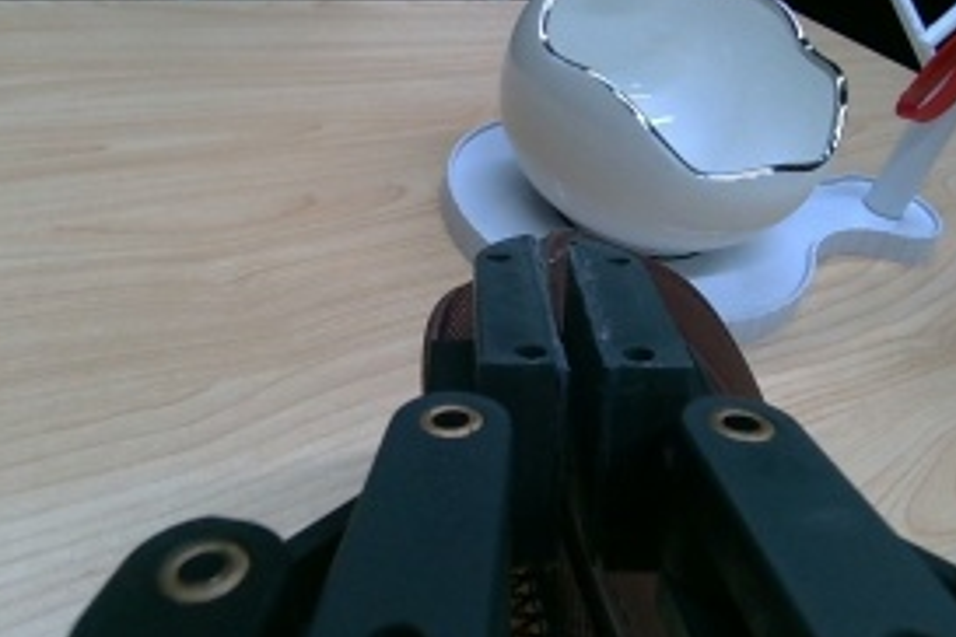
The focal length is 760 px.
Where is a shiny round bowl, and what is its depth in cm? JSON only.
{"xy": [674, 96], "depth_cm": 35.1}
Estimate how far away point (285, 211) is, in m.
0.32
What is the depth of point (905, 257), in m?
0.37
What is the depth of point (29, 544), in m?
0.19
